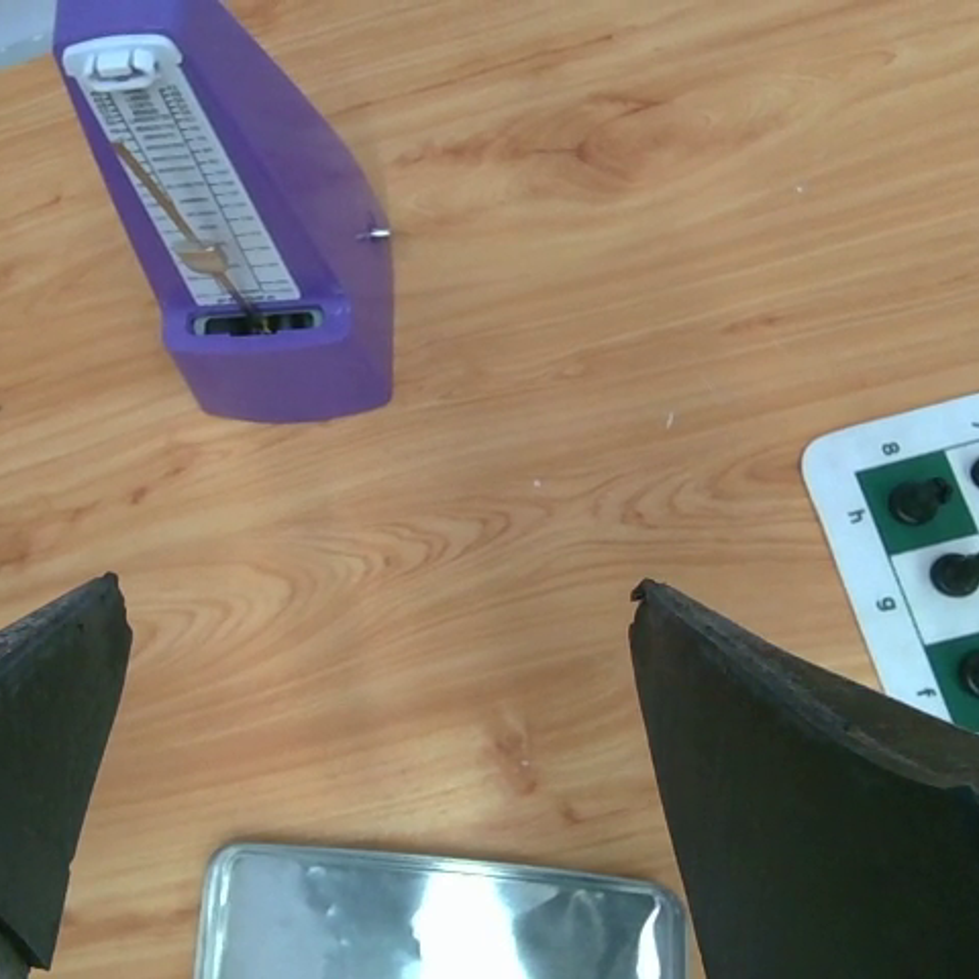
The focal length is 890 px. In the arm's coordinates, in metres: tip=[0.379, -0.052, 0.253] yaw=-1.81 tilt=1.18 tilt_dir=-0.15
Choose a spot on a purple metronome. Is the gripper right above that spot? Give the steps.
Purple metronome: at (264, 225)
Where the gripper would land: (487, 691)
Error right in the picture ≈ -0.065 m
Error up in the picture ≈ 0.152 m
Picture right, in the arm's axes = (cos(yaw), sin(yaw)) = (cos(-1.81), sin(-1.81)) = (-0.237, -0.972)
Picture up, in the arm's axes = (-sin(yaw), cos(yaw)) = (0.972, -0.237)
Move = error right * picture right + error up * picture up = -0.065 * (-0.237, -0.972) + 0.152 * (0.972, -0.237) = (0.163, 0.027) m
Target = tip + move = (0.379, -0.052) + (0.163, 0.027) = (0.542, -0.025) m
Distance to move = sqrt(0.163^2 + 0.027^2) = 0.165 m
Lined up (within 0.02 m)? 0.165 >= 0.02, so no
